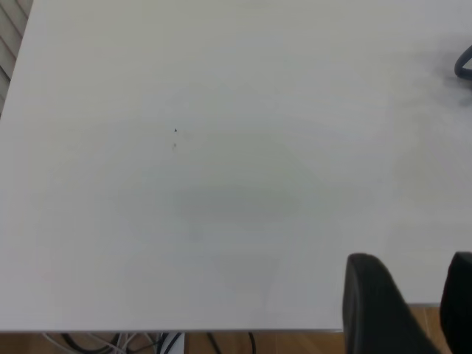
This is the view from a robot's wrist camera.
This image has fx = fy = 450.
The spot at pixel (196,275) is 0.000 meters above the table.
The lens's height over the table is 0.459 meters.
